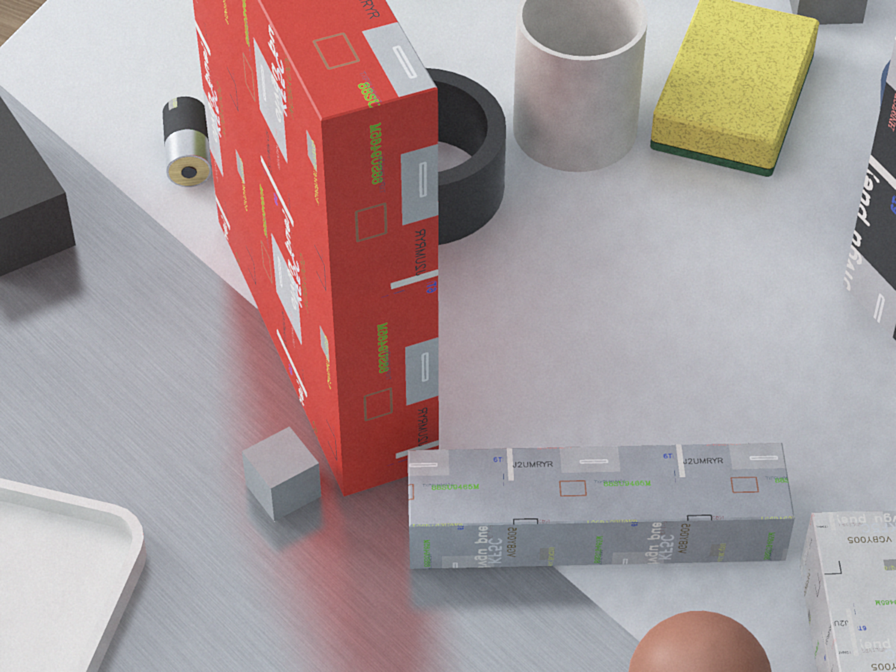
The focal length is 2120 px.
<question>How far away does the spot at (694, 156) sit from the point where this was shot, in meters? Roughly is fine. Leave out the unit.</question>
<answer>1.24</answer>
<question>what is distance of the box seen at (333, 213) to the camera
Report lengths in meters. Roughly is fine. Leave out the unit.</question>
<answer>0.92</answer>
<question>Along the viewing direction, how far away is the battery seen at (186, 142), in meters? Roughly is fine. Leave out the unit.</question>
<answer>1.21</answer>
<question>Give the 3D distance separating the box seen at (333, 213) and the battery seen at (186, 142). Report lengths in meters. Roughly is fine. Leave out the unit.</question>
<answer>0.31</answer>
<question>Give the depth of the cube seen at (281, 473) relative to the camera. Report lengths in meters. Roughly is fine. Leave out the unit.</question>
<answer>1.06</answer>
